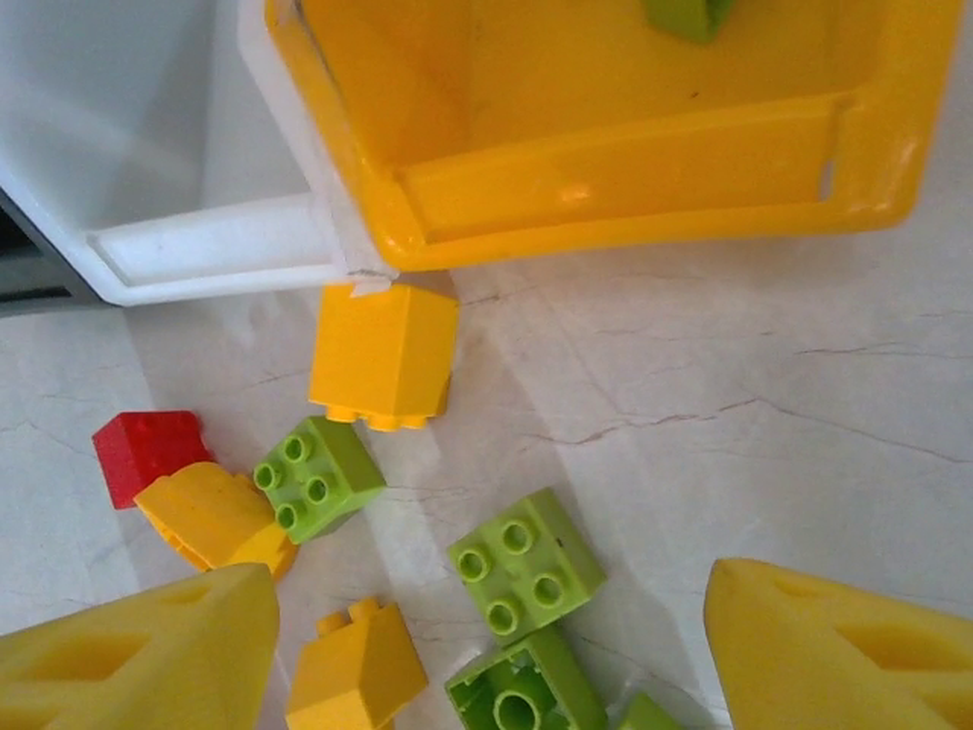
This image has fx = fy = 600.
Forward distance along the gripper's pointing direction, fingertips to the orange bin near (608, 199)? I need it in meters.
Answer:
0.073 meters.
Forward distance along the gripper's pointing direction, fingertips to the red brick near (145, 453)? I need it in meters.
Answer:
0.114 meters.
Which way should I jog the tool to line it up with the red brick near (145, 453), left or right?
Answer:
Left.
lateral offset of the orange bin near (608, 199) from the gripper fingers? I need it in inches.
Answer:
Right 1.1 inches.
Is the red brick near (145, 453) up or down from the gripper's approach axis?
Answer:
Down.
